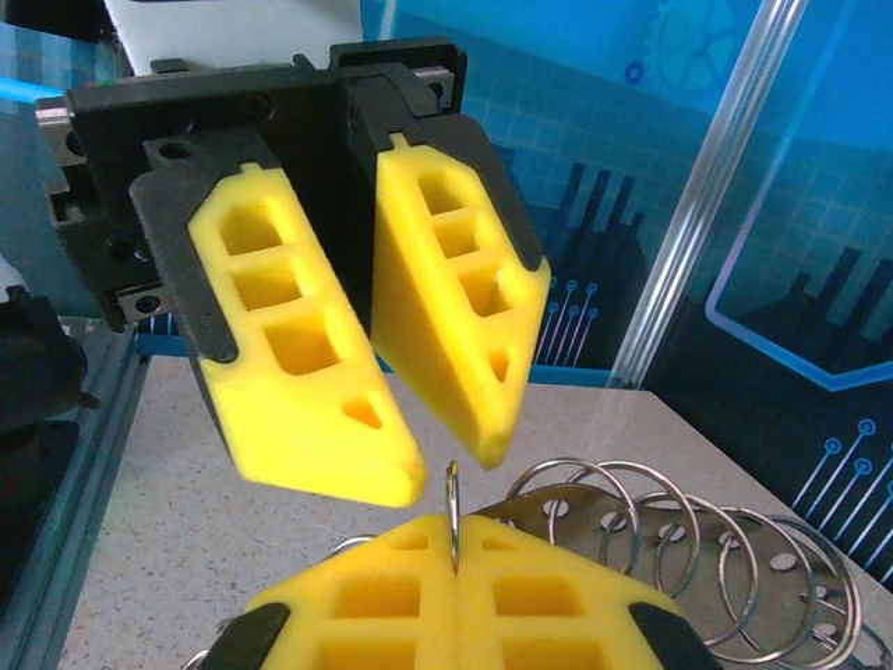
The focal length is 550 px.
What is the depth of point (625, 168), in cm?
76.2
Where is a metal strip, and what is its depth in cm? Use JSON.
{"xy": [712, 184], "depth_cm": 78.3}
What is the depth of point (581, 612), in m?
0.064
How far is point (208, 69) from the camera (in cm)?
13.1
